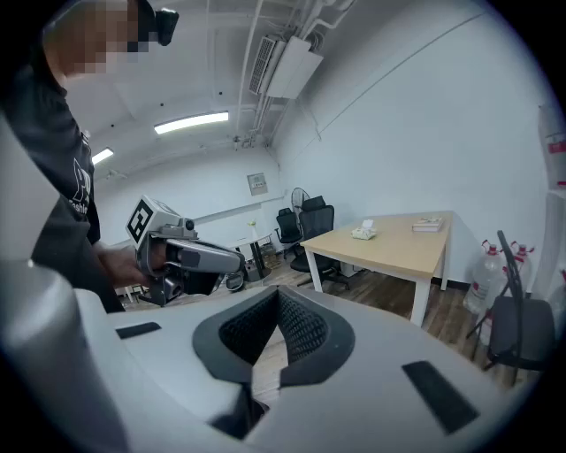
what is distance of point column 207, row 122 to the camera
The depth is 174 cm.
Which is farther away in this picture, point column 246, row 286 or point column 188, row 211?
The farther one is point column 188, row 211.
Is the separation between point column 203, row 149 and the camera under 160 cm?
No
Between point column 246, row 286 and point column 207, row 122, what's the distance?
About 288 cm.
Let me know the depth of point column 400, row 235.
I'd estimate 66 cm.
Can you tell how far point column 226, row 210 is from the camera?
That's 317 cm.
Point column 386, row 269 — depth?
Around 48 cm.
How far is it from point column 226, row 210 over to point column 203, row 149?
I get 154 cm.
